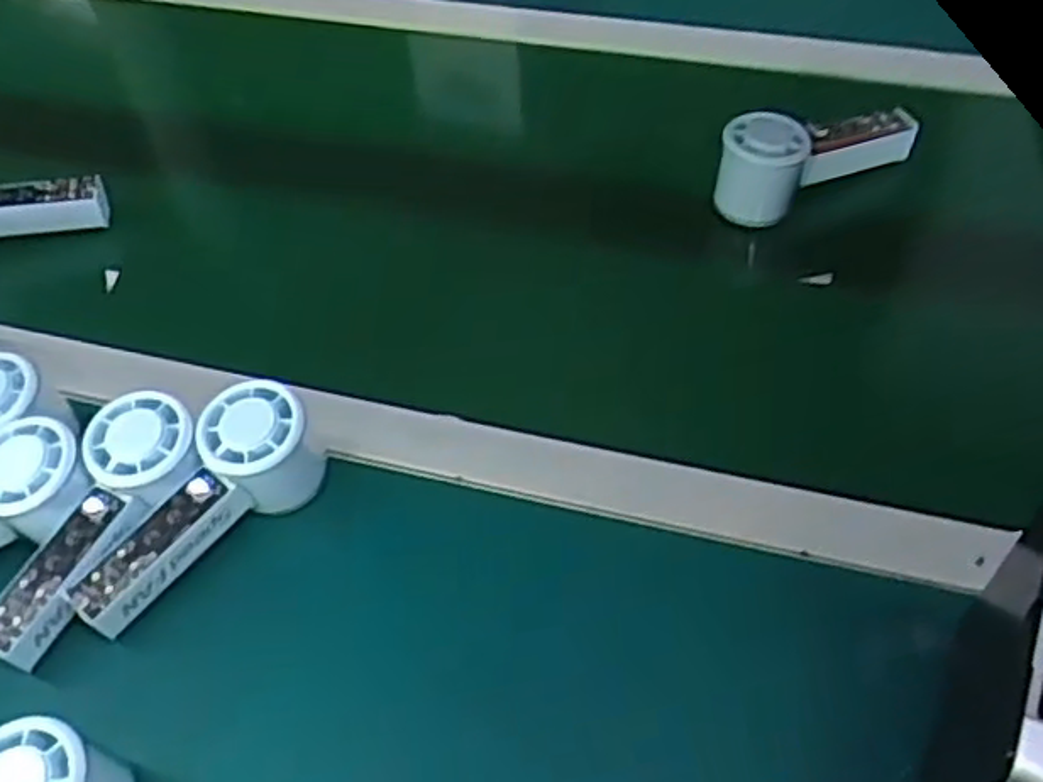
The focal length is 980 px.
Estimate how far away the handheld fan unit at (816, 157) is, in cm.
68.1
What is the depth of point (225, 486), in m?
0.499
